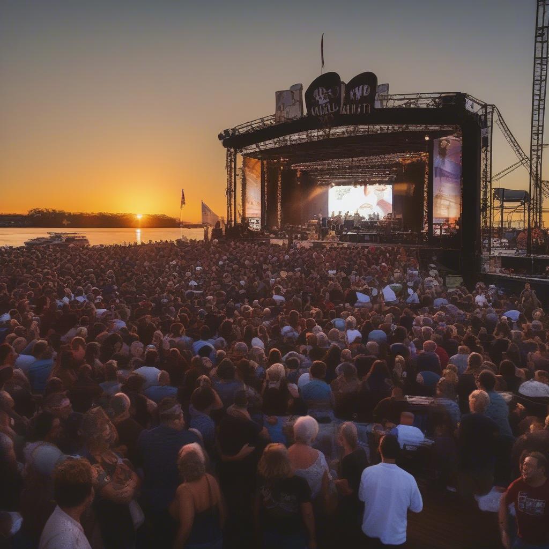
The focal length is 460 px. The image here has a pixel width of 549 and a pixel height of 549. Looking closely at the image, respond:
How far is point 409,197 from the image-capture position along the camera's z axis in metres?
33.9

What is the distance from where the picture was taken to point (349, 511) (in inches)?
147

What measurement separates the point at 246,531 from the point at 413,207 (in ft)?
105

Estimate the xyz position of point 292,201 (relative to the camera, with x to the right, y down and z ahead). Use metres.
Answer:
(1.45, -5.85, 36.69)

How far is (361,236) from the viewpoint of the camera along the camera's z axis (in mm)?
28984

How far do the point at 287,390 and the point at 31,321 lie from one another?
559cm

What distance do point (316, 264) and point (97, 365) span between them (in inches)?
486

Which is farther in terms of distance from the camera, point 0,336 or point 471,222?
point 471,222

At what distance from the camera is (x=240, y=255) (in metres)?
20.4

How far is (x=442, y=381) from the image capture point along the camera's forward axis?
192 inches

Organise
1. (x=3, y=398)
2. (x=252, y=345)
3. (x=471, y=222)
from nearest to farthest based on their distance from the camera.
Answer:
(x=3, y=398) < (x=252, y=345) < (x=471, y=222)

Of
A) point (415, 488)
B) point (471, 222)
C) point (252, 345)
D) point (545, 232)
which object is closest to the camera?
point (415, 488)

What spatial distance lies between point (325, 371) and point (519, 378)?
244 cm

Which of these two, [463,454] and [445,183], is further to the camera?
[445,183]

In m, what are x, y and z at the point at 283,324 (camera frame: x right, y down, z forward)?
(0.17, 0.92, 8.39)

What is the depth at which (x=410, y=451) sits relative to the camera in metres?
4.41

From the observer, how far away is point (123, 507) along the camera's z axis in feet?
10.2

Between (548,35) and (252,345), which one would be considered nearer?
(252,345)

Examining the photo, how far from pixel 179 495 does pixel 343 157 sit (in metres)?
28.2

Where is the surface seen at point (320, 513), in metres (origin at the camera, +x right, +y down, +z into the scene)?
(0.38, 1.96, 3.74)

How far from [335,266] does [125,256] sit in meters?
9.85

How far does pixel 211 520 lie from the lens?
307 cm

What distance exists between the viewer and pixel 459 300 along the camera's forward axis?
11.3 m
